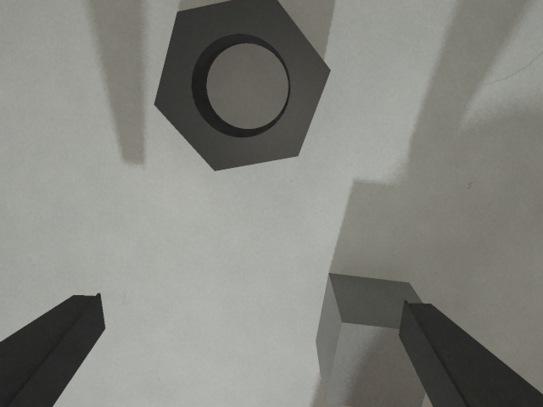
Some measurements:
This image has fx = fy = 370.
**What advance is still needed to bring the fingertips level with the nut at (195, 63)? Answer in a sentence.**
Measured along the approach axis, the fingertips are short of the nut at (195, 63) by 12mm.

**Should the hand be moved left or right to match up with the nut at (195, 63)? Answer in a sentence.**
To reach the nut at (195, 63), the hand has to go left.

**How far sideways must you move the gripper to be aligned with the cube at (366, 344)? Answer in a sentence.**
The left/right displacement of the cube at (366, 344) relative to the tool tip is 31mm to the right.

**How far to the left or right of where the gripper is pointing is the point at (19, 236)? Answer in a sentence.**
With respect to the gripper tips, the lateral displacement of the point at (19, 236) is 81mm to the left.

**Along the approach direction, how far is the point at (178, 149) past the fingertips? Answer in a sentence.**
Along the gripper's pointing direction, the point at (178, 149) lies ahead of the fingertips by 32mm.

